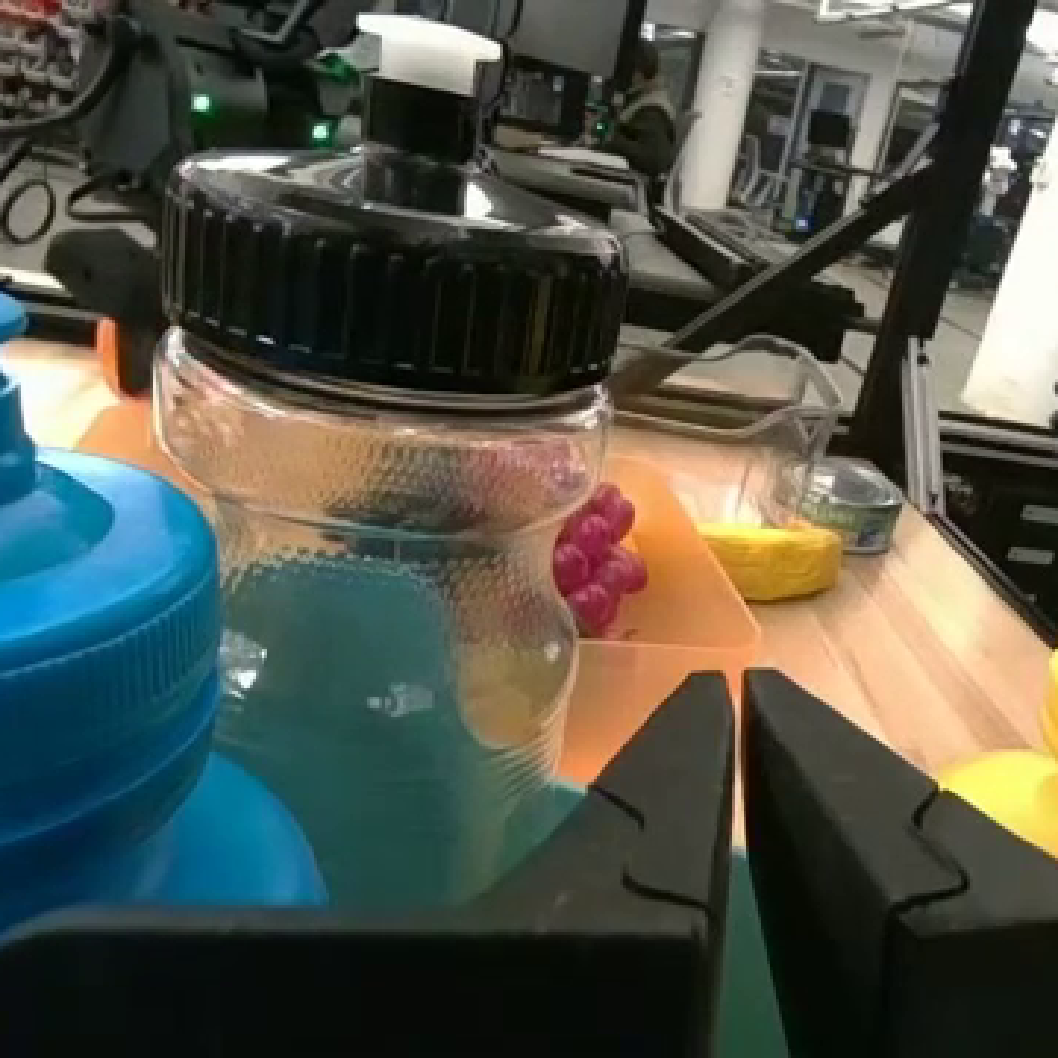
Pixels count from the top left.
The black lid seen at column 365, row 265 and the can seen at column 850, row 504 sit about 52.4 centimetres from each other.
